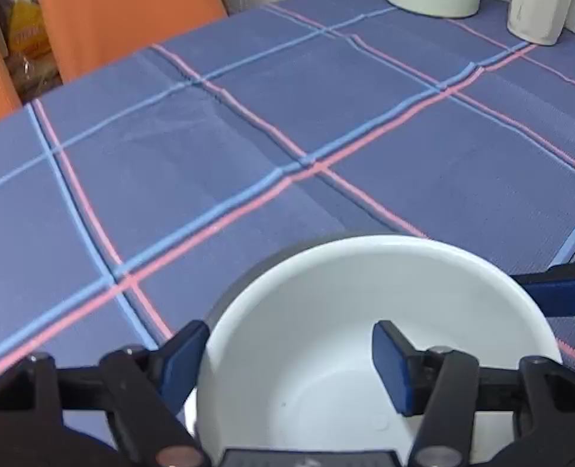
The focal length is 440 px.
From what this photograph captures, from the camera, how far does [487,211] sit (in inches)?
10.35

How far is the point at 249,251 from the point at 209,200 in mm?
51

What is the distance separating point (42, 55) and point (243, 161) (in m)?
0.98

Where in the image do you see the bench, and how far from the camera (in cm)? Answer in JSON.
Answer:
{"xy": [357, 108], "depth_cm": 34.3}

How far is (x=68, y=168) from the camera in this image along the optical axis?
0.31m

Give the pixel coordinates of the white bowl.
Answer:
(357,338)

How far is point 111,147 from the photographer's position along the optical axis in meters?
0.33

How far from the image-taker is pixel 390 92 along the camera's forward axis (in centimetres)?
35.7

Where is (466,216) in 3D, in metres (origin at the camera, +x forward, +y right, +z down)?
(0.260, 0.112, -0.010)

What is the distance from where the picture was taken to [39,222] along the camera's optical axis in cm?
27.8

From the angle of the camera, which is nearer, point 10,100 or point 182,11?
point 10,100

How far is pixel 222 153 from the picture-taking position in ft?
1.03

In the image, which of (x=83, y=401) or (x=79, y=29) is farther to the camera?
(x=79, y=29)

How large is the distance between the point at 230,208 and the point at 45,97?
0.28 metres

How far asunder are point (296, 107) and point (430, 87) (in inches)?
4.83

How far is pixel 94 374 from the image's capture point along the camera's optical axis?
0.09m

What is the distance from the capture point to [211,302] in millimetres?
233

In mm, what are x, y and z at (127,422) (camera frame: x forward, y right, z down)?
(69, -29, 33)

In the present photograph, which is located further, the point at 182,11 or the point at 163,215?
the point at 182,11
